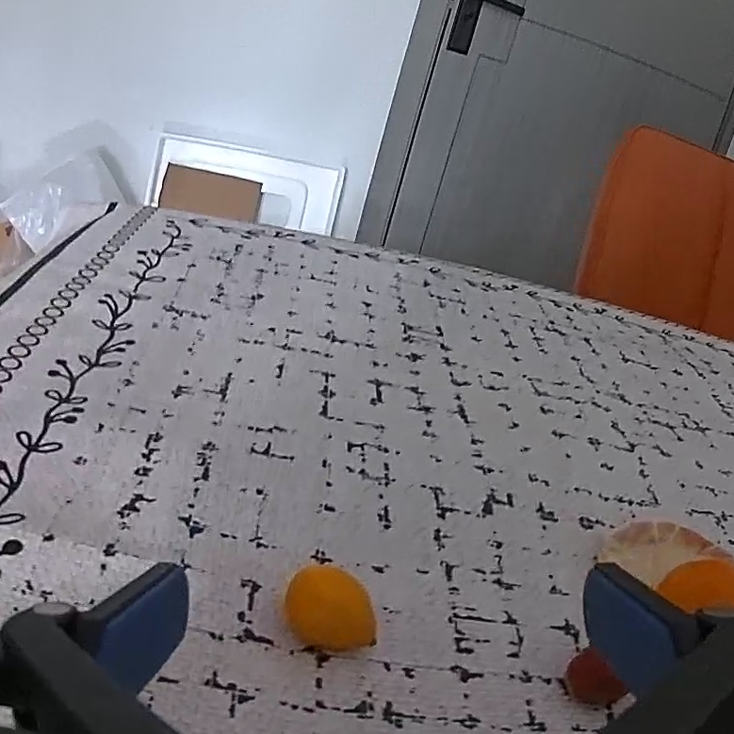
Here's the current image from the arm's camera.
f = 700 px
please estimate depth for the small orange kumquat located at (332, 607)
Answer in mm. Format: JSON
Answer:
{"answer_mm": 192}
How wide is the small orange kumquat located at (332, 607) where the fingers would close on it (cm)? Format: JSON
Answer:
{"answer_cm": 2.7}
